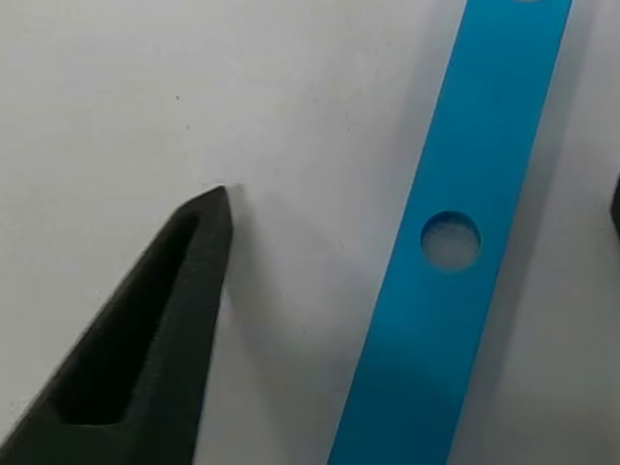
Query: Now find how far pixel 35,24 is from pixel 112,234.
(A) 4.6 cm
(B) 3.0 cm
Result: A
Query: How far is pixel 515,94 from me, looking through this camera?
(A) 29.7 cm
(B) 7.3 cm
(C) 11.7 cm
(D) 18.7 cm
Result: C
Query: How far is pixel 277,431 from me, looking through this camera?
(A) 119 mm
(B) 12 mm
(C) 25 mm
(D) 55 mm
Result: A
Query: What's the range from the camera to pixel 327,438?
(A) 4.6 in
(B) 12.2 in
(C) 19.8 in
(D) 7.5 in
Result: A
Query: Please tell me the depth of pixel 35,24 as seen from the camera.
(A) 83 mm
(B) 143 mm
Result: B
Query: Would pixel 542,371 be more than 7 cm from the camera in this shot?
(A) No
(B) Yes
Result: B
